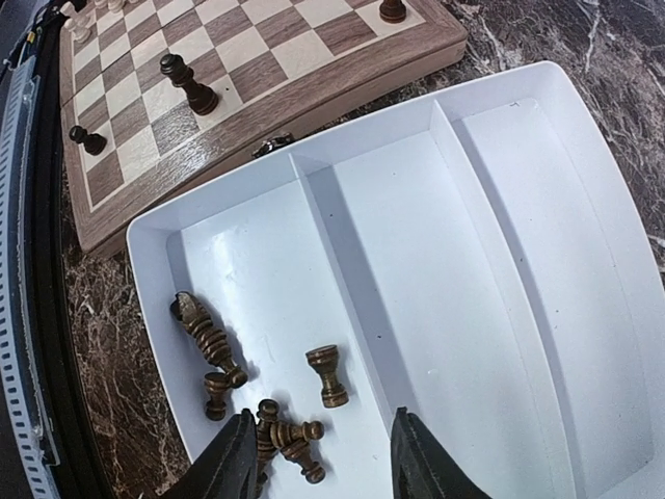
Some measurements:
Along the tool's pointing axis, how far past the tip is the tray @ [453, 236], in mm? 107 mm or so.
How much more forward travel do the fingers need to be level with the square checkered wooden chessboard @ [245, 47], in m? About 0.178 m.
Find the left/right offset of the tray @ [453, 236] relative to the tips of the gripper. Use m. Probably 0.069 m right.
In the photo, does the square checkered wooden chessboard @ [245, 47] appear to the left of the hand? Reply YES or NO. YES
